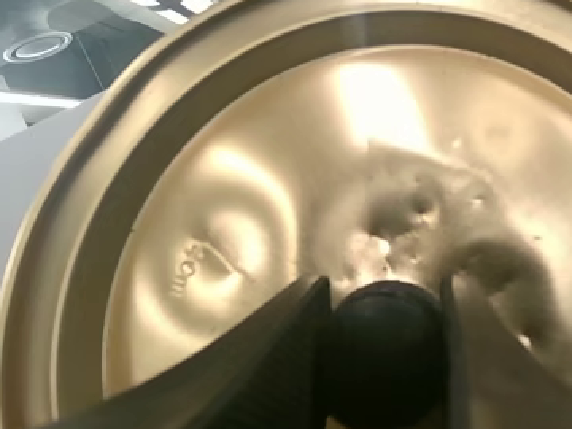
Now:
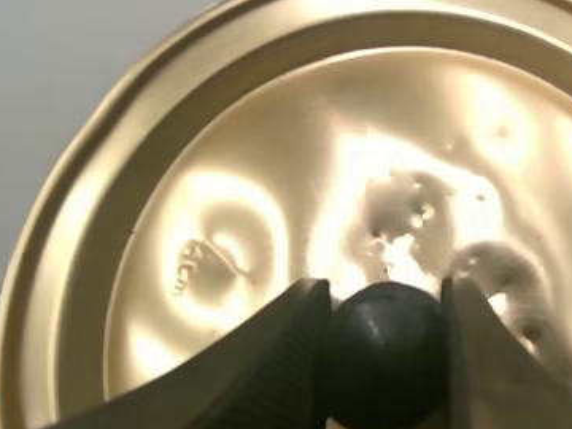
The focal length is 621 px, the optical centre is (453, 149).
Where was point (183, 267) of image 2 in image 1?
moved
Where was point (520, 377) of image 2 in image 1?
on the gripper
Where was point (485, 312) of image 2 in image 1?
on the gripper
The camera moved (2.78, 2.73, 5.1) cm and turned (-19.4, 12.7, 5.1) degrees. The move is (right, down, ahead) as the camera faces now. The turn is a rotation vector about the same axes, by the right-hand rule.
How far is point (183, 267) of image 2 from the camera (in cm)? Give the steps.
Match in image 1: it moved, so can't triangulate
Depth by eye ≈ 13.8 cm
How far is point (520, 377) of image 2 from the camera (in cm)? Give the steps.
Match in image 1: it moves with the camera, so can't triangulate
Depth by eye ≈ 7.7 cm
